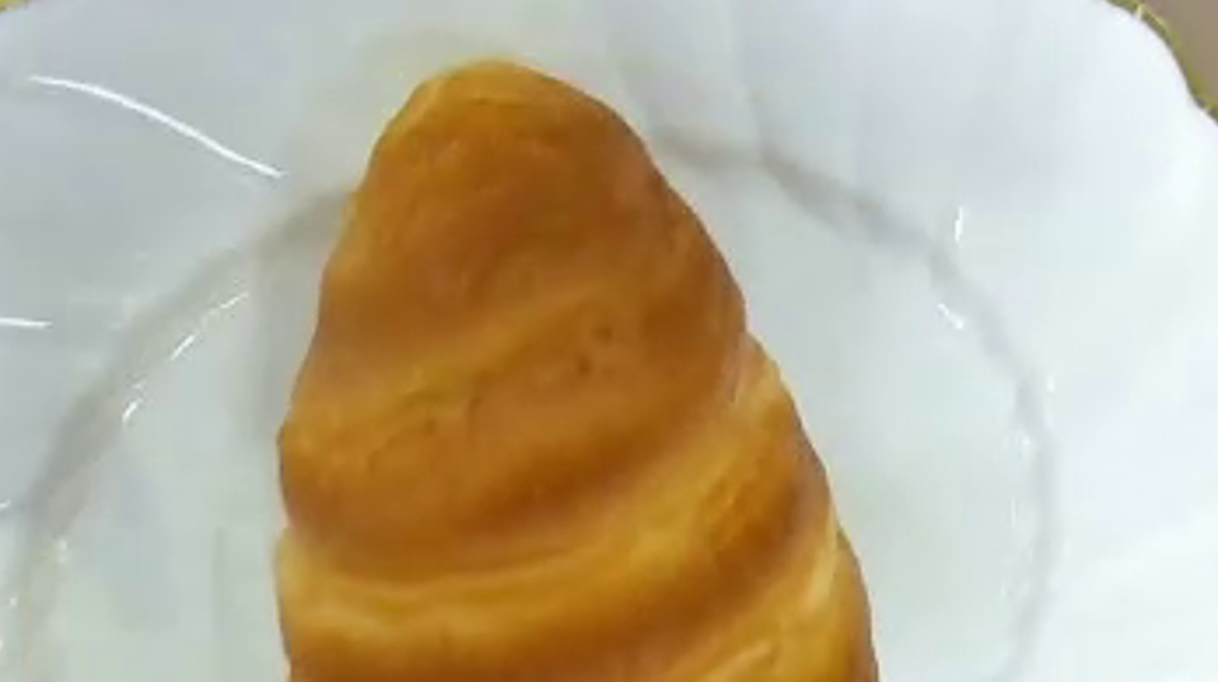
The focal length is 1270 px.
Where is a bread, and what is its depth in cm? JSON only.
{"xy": [579, 620], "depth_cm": 12.2}
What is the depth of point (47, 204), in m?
0.123
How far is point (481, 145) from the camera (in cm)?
11.0
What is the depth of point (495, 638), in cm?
12.4
